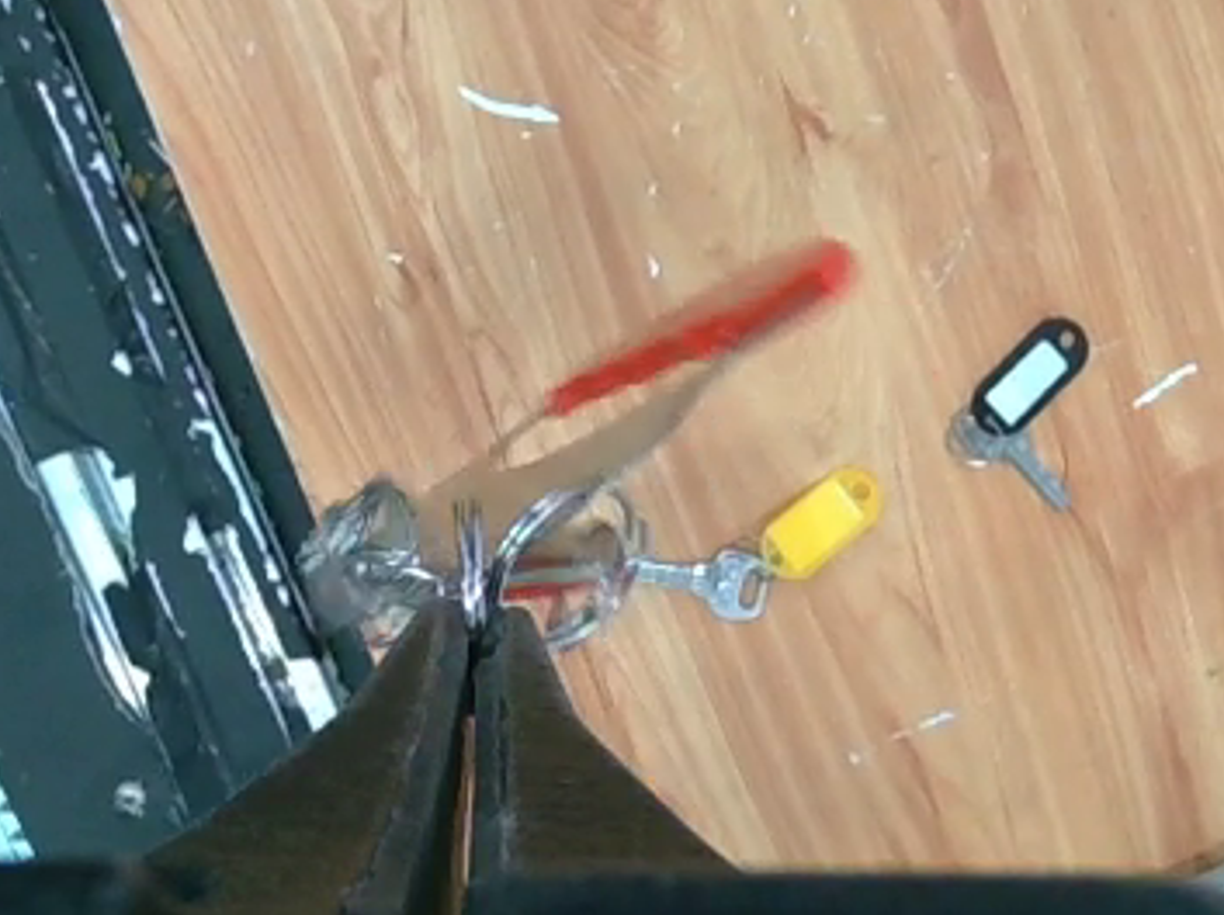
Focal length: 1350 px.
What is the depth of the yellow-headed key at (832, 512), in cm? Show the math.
Real span ≈ 4.8 cm
Endpoints: (771, 565), (872, 480)
Apparent span = √((872 − 771)² + (565 − 480)²) = 132 px
Depth = focal length × real span ÷ apparent span = 1350 × 4.8 ÷ 132 = 49.1 cm
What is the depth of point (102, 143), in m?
0.44
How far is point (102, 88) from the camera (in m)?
0.44
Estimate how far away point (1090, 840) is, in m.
0.49
